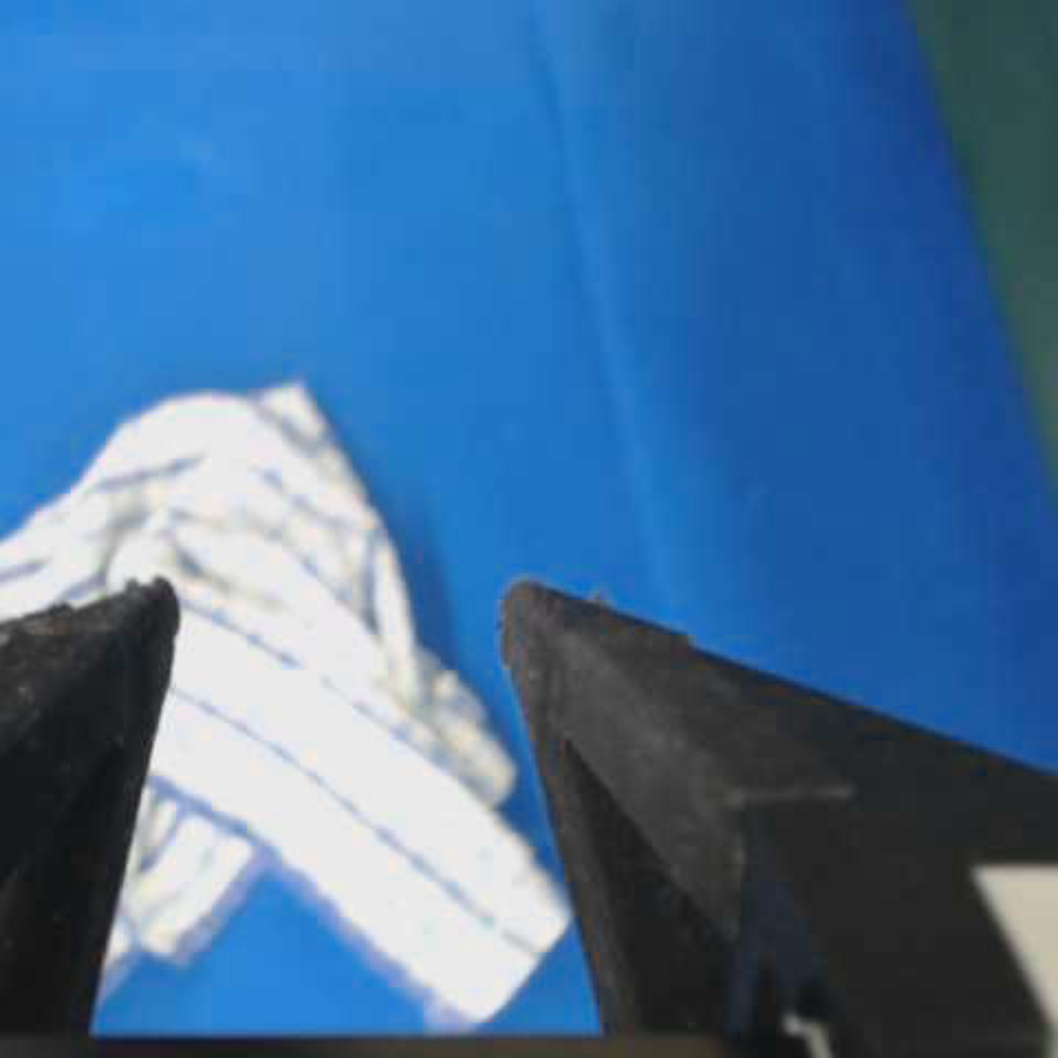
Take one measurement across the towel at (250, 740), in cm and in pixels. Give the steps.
Real size: about 21.1 cm
Edge pixels: (39, 509), (497, 1010)
Apparent size = sqrt((497 - 39)^2 + (1010 - 509)^2) = 679 px
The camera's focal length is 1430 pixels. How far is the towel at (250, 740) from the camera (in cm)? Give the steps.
Depth = focal length * real size / apparent size = 1430 * 21.1 / 679 = 44.4 cm
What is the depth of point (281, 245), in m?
0.498
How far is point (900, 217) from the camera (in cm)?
53.1
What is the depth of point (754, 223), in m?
0.521
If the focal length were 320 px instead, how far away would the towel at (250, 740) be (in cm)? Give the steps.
Depth = focal length * real size / apparent size = 320 * 21.1 / 679 = 9.9 cm
